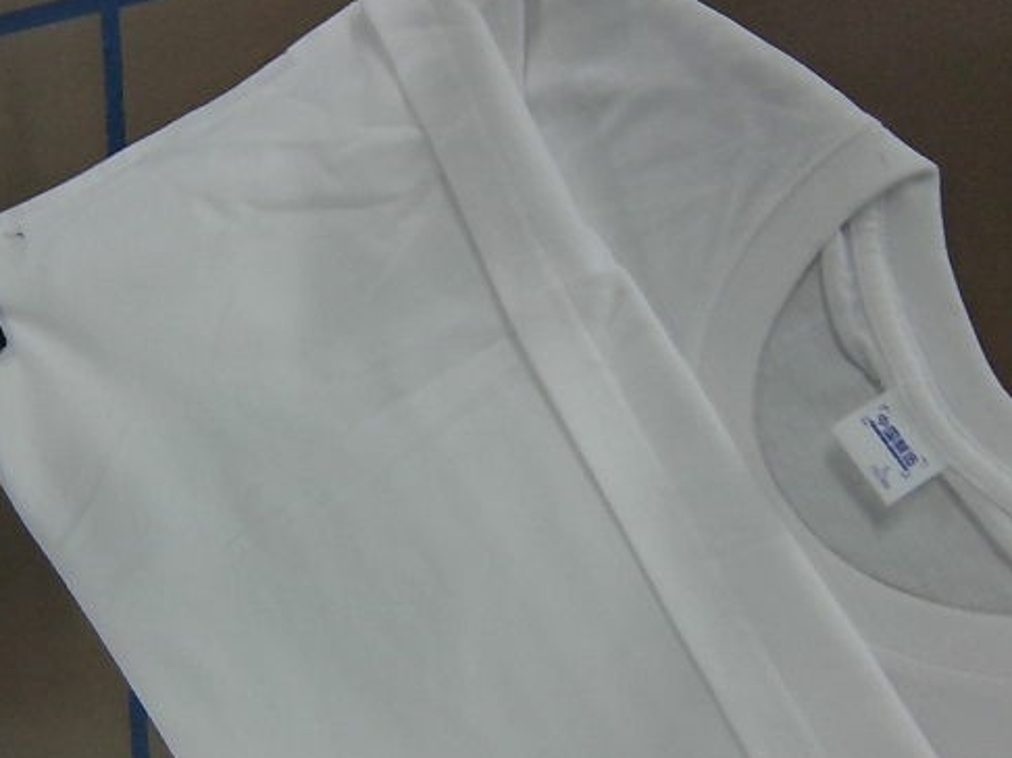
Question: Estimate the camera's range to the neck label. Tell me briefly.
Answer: The neck label lies at roughly 31.2 cm from the camera.

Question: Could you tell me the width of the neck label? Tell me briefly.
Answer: The physical width of the neck label comes out to 2.3 cm.

